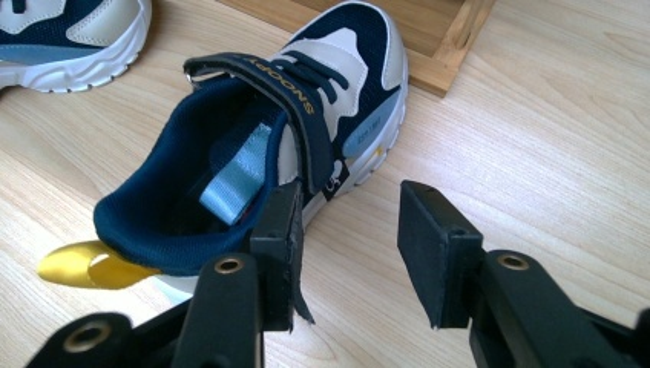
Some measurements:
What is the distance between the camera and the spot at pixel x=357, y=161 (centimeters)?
Depth: 19.7 centimeters.
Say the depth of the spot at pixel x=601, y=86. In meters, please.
0.231 meters from the camera.
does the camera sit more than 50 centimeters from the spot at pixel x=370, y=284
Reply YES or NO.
NO
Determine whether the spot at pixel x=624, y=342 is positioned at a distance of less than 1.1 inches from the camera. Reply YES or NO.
NO
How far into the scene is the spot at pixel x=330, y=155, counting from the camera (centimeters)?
About 16.1 centimeters from the camera.
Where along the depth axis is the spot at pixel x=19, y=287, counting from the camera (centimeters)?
About 22.5 centimeters.
